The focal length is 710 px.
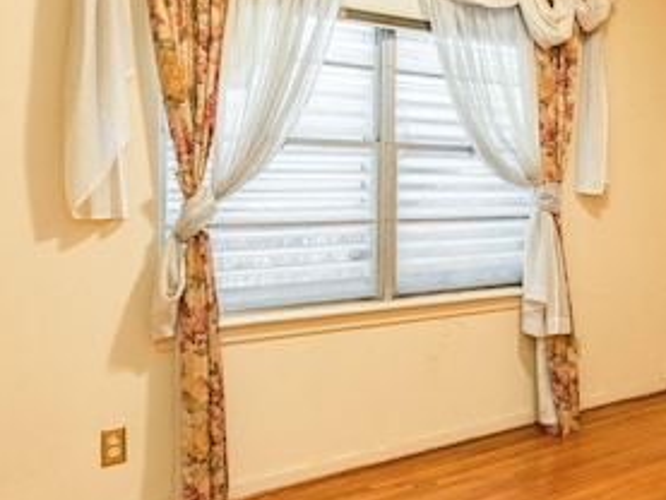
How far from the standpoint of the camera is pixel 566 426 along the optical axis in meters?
3.29

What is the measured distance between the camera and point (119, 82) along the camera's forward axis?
7.92 ft

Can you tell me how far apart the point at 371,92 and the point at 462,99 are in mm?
407

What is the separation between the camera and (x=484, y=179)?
3.30 meters

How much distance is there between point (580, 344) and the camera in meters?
3.54

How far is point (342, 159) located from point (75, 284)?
108 centimetres

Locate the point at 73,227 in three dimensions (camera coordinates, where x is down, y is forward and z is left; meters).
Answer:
(-0.09, 2.51, 0.81)

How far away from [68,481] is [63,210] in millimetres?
875

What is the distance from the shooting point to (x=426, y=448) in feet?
10.4

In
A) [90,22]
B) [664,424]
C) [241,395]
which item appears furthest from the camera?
[664,424]

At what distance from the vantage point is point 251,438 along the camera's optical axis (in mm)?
2839

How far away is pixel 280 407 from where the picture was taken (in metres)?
2.88

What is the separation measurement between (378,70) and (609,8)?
1.34 metres

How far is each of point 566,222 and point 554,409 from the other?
92cm

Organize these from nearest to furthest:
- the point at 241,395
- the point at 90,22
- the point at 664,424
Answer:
1. the point at 90,22
2. the point at 241,395
3. the point at 664,424

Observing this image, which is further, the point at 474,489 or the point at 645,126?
the point at 645,126

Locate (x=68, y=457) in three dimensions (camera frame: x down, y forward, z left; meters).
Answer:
(0.66, 2.56, 0.81)

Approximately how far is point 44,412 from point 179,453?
1.43 feet

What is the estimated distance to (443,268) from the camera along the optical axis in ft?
10.7

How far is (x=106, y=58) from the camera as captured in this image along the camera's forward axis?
240 centimetres

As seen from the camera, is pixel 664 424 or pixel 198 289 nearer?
pixel 198 289

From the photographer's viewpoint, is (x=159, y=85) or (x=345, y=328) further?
(x=345, y=328)

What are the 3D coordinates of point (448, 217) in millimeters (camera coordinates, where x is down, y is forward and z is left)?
(-153, 3235, -542)
